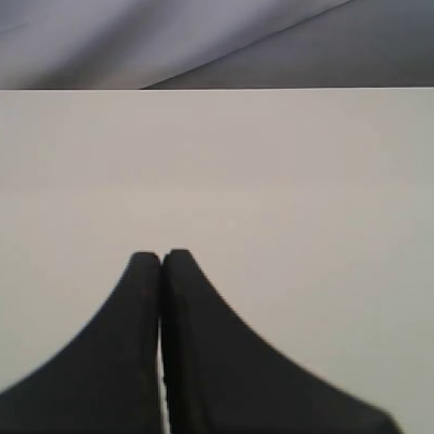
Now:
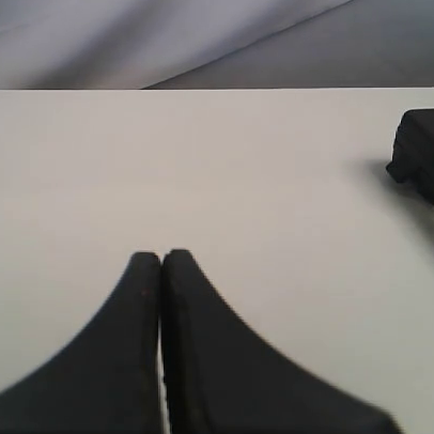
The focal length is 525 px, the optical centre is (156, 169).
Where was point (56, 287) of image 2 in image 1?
[57, 286]
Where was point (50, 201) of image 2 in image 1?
[51, 200]
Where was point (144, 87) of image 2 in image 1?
[145, 86]
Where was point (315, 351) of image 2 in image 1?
[320, 350]
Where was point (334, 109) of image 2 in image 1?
[335, 108]
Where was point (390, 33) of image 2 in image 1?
[390, 33]
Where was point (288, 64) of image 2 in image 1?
[288, 64]
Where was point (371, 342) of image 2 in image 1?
[376, 341]
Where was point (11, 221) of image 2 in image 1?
[11, 221]
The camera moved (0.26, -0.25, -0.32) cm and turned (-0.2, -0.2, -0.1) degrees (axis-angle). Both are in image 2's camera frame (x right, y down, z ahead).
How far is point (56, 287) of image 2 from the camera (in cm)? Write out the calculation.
In image 1: (57, 286)
Lens distortion: small
With the camera's turn undone = (57, 286) rotated by (0.2, 0.2, 0.1) degrees = (59, 284)
Shift in x = 59 − 56 = 3 px, too small to triangulate
Depth by eye ≈ 38.4 cm
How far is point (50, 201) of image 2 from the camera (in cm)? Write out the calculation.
In image 1: (51, 200)
Lens distortion: small
With the camera's turn undone = (51, 200) rotated by (0.2, 0.2, 0.1) degrees = (53, 198)
Shift in x = 53 − 50 = 3 px, too small to triangulate
Depth by eye ≈ 47.5 cm
